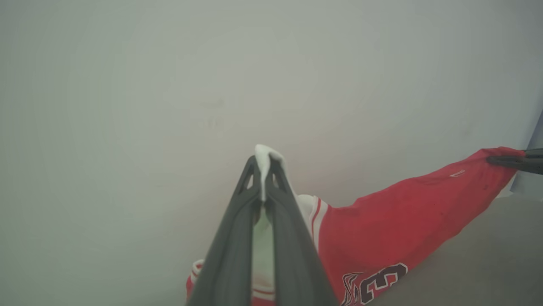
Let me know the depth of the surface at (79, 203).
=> Roughly 322 mm.
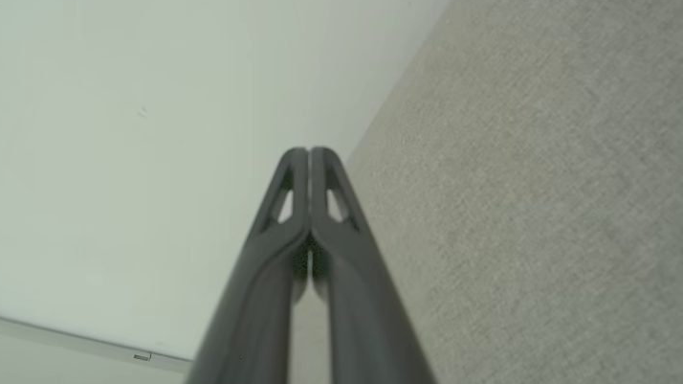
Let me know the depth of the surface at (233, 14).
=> Roughly 581 mm.
